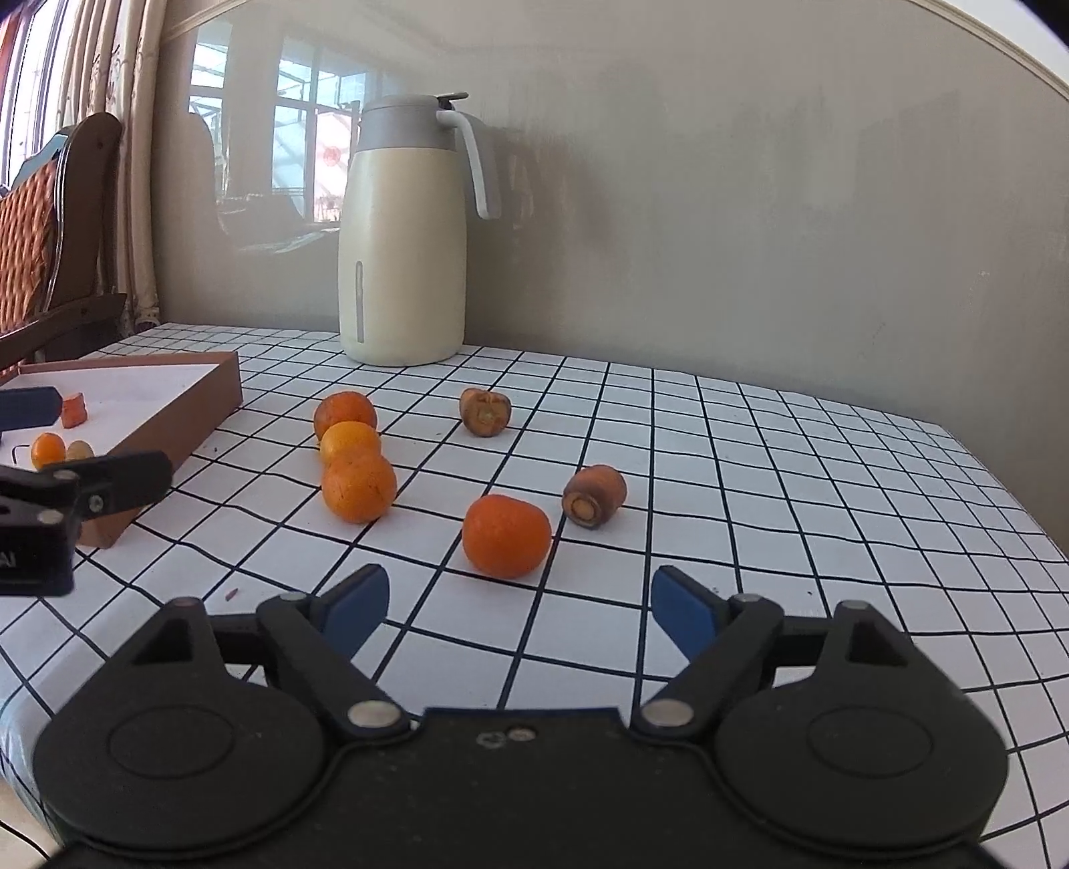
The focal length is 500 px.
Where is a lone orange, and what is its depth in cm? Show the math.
Pixel: (506, 537)
Opposite edges: (462, 526), (548, 551)
Size in pixels = √((548 − 462)² + (551 − 526)²) = 90 px
True size ≈ 3.9 cm
Depth = focal length × true size / size in pixels = 500 × 3.9 / 90 = 21.7 cm
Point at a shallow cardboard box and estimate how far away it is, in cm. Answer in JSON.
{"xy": [201, 395], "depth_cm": 30.7}
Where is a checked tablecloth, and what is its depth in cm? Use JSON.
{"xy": [769, 535], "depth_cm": 25.9}
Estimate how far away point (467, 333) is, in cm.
58.4
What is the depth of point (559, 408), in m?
0.406
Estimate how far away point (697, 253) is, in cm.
48.2
